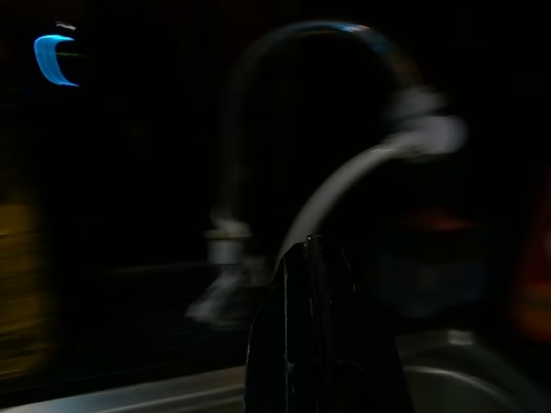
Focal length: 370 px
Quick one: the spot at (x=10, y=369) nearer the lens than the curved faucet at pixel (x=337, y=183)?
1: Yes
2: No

2: No

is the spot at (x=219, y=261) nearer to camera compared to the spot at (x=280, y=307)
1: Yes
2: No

2: No

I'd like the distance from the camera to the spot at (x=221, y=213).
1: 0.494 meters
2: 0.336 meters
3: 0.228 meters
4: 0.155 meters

2: 0.336 meters

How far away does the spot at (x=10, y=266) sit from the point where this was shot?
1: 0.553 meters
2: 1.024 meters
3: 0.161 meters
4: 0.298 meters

4: 0.298 meters

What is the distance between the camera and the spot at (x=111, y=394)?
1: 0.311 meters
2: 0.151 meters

1: 0.311 meters

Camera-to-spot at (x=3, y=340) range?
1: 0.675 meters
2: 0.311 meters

2: 0.311 meters

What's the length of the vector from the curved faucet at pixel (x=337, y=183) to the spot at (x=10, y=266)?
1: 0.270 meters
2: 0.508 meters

1: 0.270 meters

